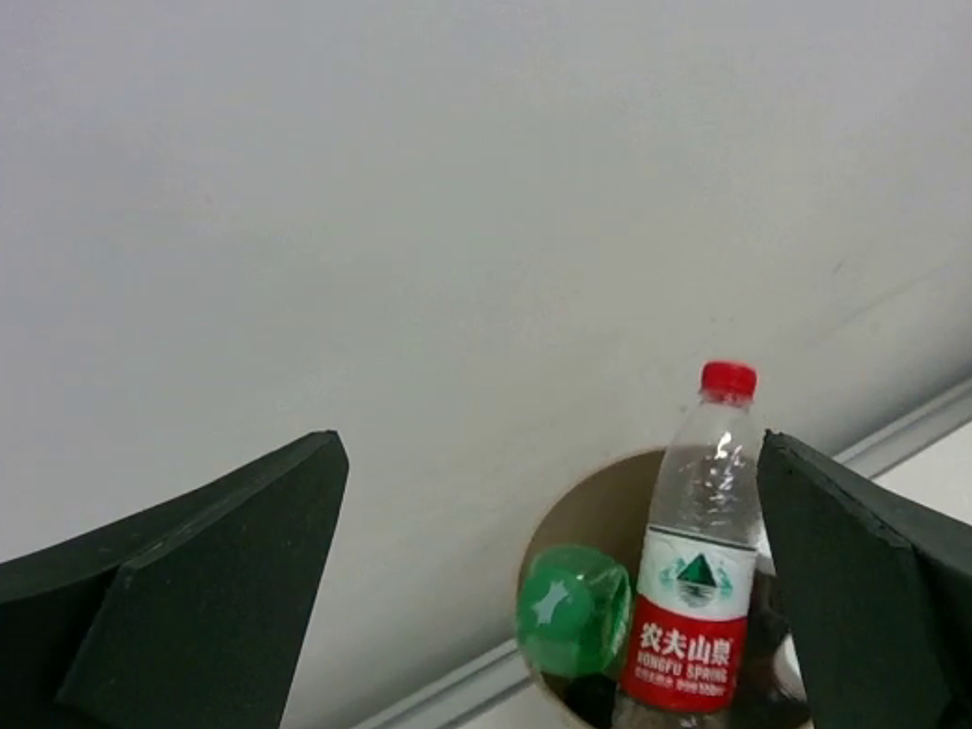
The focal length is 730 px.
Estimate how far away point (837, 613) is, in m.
0.103
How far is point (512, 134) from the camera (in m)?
0.428
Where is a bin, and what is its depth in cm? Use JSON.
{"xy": [600, 514], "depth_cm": 47.8}
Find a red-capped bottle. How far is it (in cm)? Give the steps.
Location: (703, 522)
Edge pixels: (645, 550), (754, 569)
Apparent size = sqrt((754 - 645)**2 + (569 - 550)**2) = 111 px
True size ~ 5.9 cm
Depth = focal length * true size / apparent size = 730 * 5.9 / 111 = 38.8 cm
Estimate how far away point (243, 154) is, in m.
0.367
